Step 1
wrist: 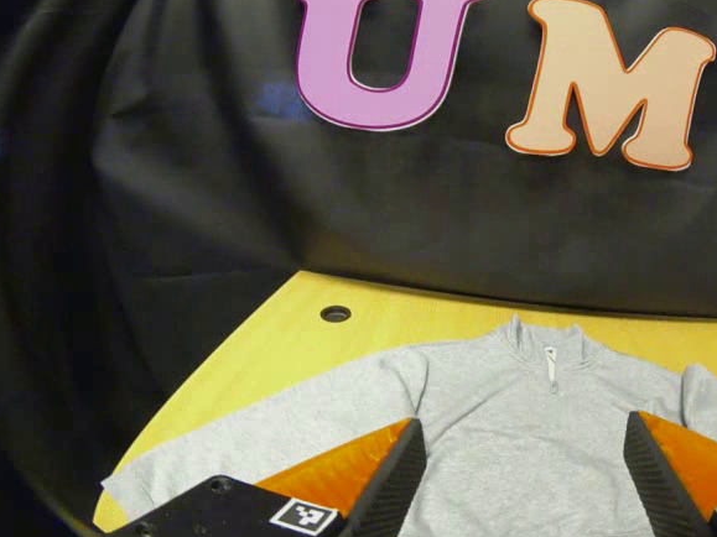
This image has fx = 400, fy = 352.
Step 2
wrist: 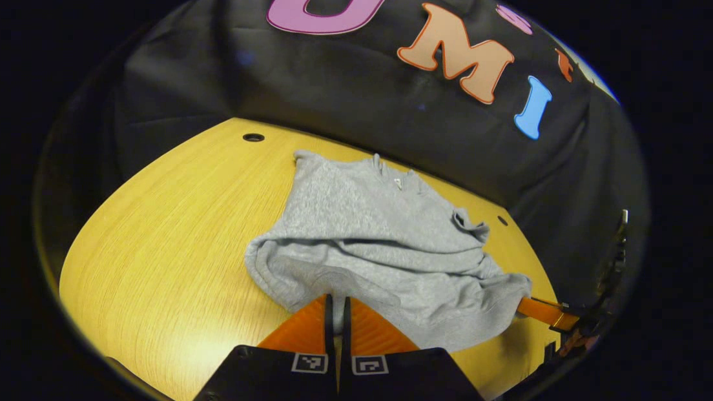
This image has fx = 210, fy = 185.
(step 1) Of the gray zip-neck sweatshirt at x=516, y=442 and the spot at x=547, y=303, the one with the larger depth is the spot at x=547, y=303.
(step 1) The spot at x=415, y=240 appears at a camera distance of 700 millimeters.
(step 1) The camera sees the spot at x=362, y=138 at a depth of 635 millimeters.
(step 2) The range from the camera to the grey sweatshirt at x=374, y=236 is 244 millimeters.
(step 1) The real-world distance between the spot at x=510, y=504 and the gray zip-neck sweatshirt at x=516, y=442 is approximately 98 millimeters.
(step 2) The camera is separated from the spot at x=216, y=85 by 391 millimeters.
